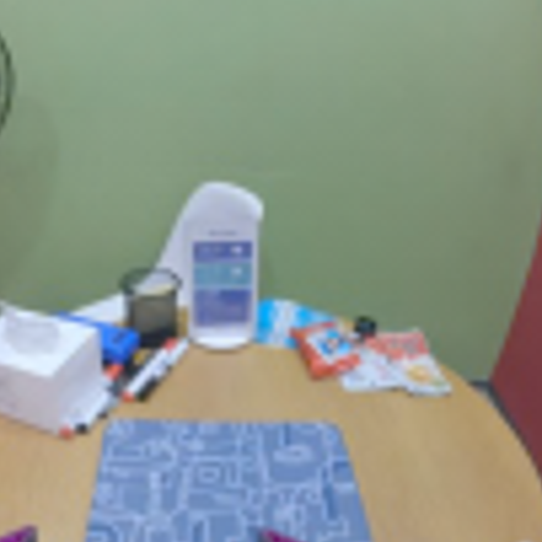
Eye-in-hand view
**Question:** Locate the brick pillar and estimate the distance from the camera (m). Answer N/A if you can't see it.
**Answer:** N/A

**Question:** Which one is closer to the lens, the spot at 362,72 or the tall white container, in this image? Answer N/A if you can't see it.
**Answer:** tall white container

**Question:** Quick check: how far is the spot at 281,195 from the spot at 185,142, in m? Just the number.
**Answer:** 0.34

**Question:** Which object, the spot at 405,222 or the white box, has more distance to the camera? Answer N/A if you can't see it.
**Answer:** spot at 405,222

